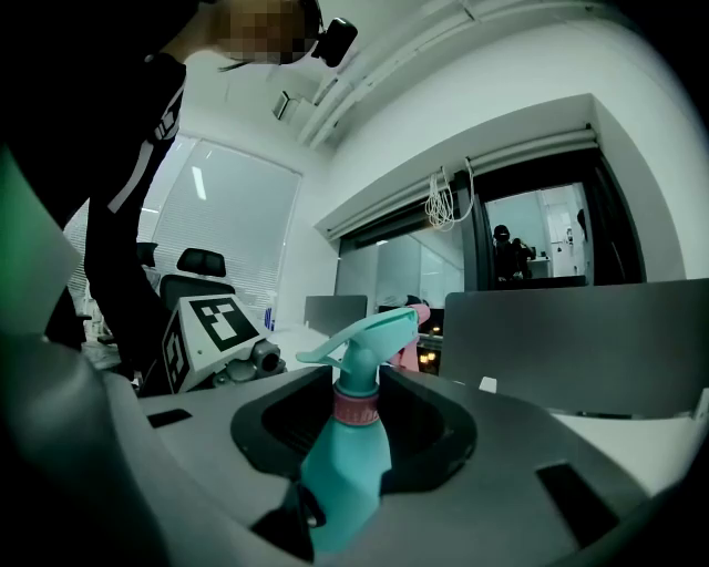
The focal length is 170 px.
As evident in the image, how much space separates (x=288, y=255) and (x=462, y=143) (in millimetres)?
1536

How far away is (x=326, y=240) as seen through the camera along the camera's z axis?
174.5 cm

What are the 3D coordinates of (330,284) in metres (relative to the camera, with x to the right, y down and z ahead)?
(-0.276, -0.015, 1.779)

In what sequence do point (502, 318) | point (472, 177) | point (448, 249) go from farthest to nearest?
1. point (448, 249)
2. point (472, 177)
3. point (502, 318)

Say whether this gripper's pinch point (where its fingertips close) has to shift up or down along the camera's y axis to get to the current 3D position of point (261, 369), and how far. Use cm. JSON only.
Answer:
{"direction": "down", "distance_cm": 2.1}

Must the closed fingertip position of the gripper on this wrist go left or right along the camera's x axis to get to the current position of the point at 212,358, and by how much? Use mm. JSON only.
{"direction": "left", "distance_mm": 96}

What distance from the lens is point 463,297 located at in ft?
1.21

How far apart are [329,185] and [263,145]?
85.1 cm

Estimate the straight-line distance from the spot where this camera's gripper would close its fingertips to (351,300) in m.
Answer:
0.67

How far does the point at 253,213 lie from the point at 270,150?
0.76 meters

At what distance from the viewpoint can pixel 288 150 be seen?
1.47 m

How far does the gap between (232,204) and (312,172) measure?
92.4cm

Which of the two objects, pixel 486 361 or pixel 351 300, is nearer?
pixel 486 361

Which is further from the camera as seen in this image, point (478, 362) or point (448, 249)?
point (448, 249)

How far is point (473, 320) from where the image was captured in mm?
340

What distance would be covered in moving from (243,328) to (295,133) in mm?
2338

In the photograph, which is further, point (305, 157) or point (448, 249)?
point (305, 157)

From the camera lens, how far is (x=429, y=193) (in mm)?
850

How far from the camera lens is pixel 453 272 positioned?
1.01 meters

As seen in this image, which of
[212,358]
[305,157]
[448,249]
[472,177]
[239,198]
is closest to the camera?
[212,358]

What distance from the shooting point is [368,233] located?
5.443 feet

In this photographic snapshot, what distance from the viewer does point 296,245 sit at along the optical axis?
1564 mm

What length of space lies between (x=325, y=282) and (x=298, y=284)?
11.17 inches

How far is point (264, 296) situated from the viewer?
1.40 m

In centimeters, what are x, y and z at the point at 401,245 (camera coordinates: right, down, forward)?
(40.4, -36.2, 146.5)

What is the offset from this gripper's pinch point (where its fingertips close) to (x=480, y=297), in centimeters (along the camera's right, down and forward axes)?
(28.9, -2.6, 22.8)

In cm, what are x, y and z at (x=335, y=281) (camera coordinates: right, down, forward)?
(-23.2, -3.9, 180.8)
